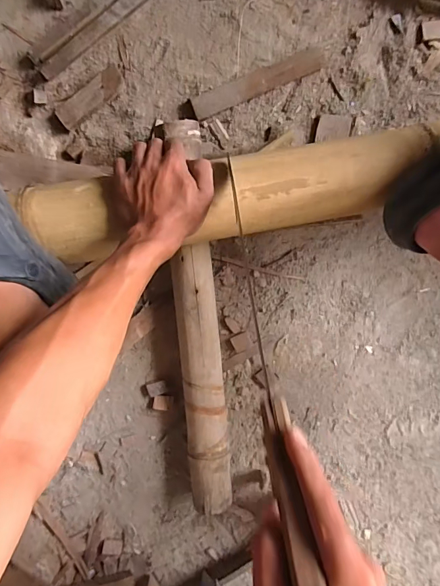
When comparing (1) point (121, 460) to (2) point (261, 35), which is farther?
(1) point (121, 460)

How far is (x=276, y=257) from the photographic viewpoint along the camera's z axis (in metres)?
0.632

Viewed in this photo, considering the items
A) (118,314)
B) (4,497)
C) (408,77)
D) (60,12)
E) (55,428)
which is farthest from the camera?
(408,77)

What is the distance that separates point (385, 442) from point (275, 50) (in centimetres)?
63.7

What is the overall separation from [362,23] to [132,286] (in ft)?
1.810

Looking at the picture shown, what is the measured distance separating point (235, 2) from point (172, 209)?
1.189ft

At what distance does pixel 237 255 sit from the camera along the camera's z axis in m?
0.628

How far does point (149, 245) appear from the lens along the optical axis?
1.262ft

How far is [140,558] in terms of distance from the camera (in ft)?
2.162

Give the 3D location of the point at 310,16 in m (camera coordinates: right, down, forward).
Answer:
(0.132, -0.405, 0.578)

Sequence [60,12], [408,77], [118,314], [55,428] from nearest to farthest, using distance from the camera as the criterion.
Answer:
[55,428]
[118,314]
[60,12]
[408,77]

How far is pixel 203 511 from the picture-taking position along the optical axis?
597 mm

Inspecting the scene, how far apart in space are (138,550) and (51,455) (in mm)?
511

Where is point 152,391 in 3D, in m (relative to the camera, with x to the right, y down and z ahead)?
(-0.106, 0.152, 0.620)

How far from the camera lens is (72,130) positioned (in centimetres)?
56.7

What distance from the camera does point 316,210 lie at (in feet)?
1.574

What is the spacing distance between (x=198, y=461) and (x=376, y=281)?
1.282 feet

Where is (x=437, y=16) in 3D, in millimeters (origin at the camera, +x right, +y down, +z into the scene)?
(325, -416, 604)

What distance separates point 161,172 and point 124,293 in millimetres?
148

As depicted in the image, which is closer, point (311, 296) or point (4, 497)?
point (4, 497)

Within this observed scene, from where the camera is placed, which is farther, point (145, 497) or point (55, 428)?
point (145, 497)

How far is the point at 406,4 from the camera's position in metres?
0.598

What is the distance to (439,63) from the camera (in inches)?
24.22
